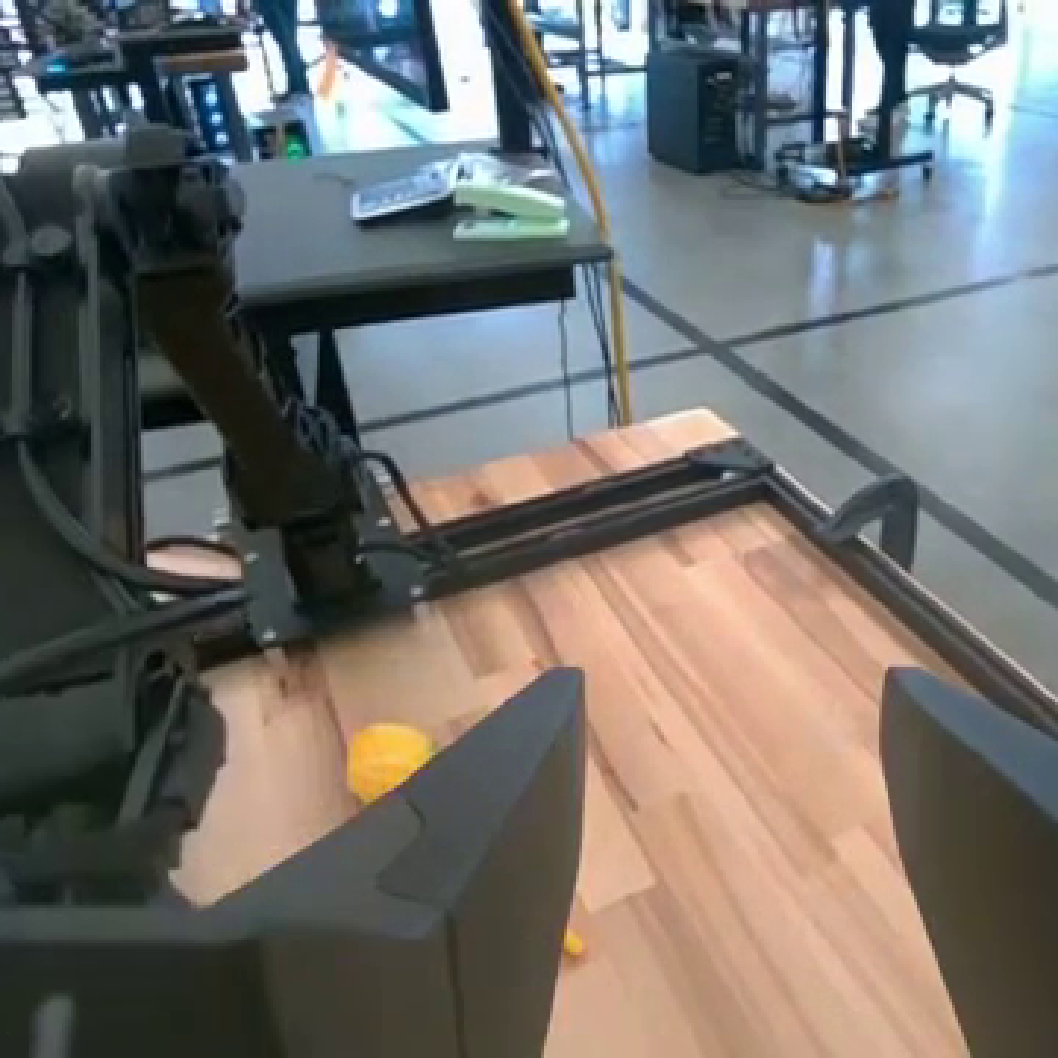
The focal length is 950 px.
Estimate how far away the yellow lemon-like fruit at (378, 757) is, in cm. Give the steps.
Actual size ≈ 4.8 cm
Edges: (348, 783), (413, 728)
Size in pixels = √((413 - 348)² + (783 - 728)²) = 85 px
Distance from the camera = focal length · actual size / size in pixels = 950 · 4.8 / 85 = 53.6 cm
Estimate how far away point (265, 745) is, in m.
0.615
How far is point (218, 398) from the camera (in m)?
0.506
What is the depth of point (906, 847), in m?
0.097
